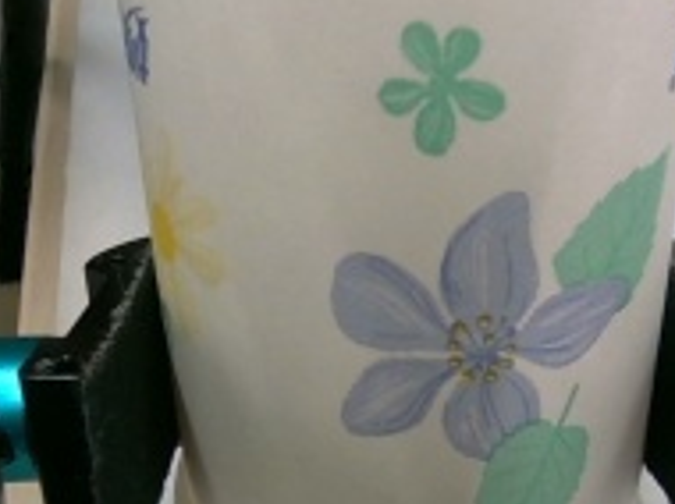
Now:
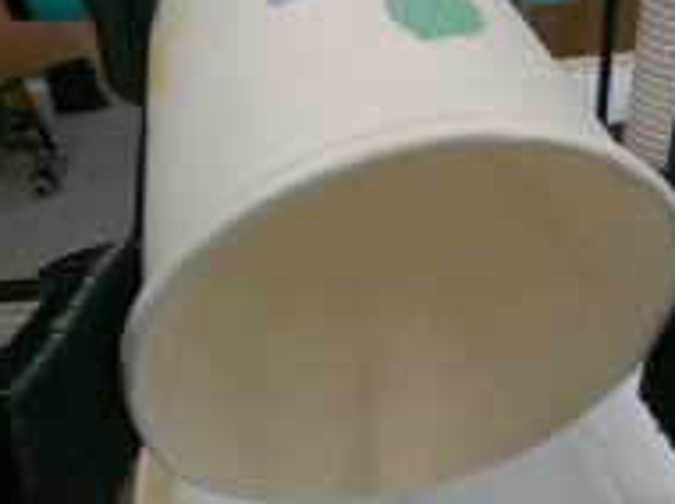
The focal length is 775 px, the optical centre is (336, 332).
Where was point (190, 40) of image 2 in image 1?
moved
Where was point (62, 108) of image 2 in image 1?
out of view
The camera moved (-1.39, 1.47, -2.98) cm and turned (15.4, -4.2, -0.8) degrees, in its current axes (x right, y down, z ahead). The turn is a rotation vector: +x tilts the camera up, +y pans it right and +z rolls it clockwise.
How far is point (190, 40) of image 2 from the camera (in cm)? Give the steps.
Match in image 1: it moved, so can't triangulate
Estimated depth ≈ 8.9 cm
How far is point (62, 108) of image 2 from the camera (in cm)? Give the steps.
Match in image 1: out of view, so can't triangulate
Estimated depth ≈ 235.5 cm
